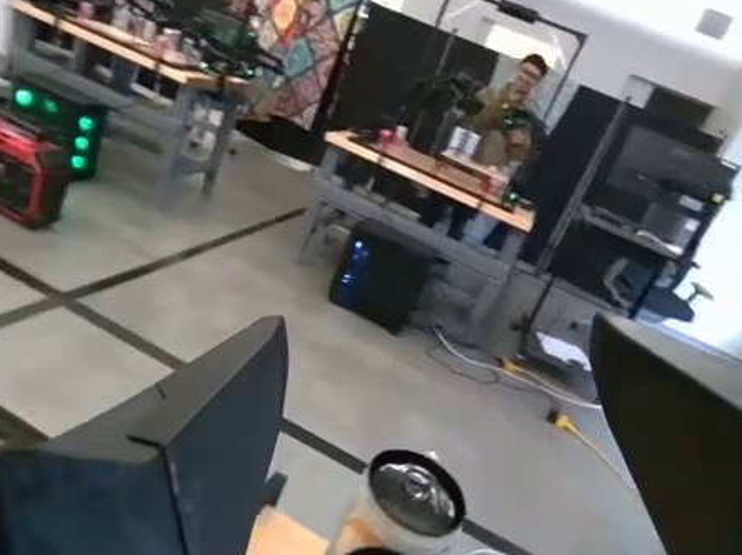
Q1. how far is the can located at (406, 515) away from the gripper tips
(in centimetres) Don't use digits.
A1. nineteen centimetres

